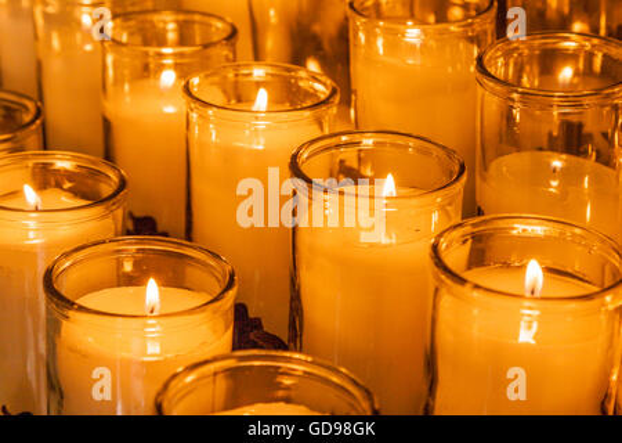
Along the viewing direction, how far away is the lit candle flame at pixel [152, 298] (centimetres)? 61.8 cm
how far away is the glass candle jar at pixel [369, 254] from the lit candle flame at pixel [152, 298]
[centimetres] 8.0 cm
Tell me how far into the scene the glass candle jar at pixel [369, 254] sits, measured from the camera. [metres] 0.610 m
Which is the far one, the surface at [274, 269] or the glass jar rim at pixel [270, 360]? the surface at [274, 269]
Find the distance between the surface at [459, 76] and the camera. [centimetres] 71.8 cm
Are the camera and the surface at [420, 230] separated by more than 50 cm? yes
